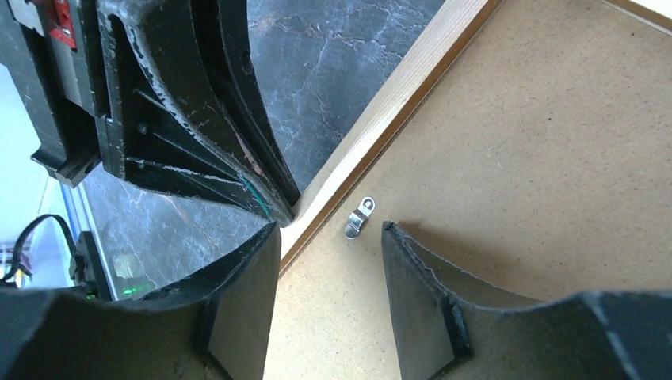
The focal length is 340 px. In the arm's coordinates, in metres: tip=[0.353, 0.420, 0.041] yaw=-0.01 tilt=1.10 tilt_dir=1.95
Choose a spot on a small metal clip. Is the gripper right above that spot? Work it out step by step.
Small metal clip: at (360, 215)
Where the gripper would land: (354, 228)
Error right in the image ~ 0.004 m
Error up in the image ~ 0.006 m
Image right, in the arm's axes = (cos(yaw), sin(yaw)) = (cos(-0.01), sin(-0.01)) = (1.000, -0.010)
Image up, in the arm's axes = (-sin(yaw), cos(yaw)) = (0.010, 1.000)
Move = error right * image right + error up * image up = 0.004 * (1.000, -0.010) + 0.006 * (0.010, 1.000) = (0.004, 0.006) m
New position = tip + move = (0.353, 0.420) + (0.004, 0.006) = (0.357, 0.426) m
Distance to move = sqrt(0.004**2 + 0.006**2) = 0.007 m
Lined up (within 0.02 m)? 0.007 < 0.02, so yes
